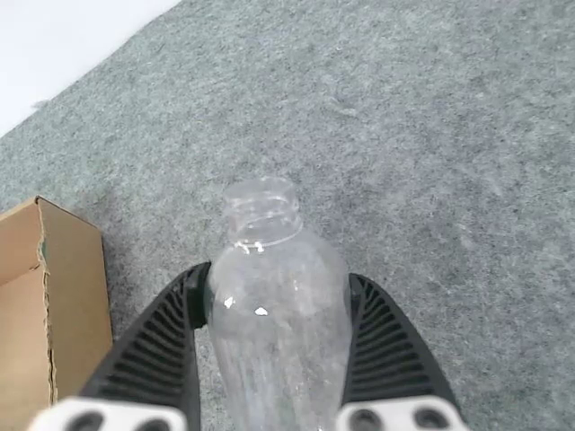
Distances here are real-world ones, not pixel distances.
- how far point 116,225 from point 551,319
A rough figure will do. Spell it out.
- eleven inches
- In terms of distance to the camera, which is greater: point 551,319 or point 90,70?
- point 90,70
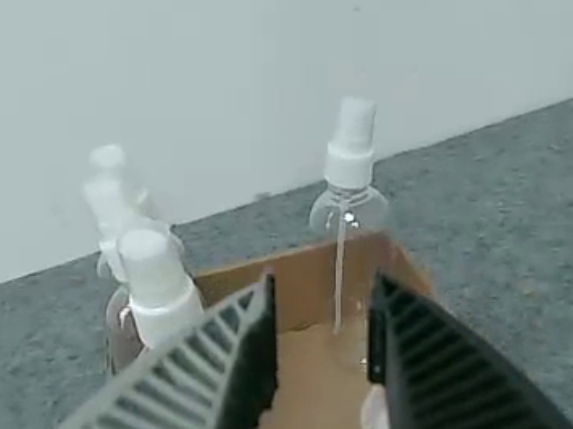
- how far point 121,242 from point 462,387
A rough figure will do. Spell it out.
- seven inches
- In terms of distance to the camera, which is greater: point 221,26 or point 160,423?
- point 221,26
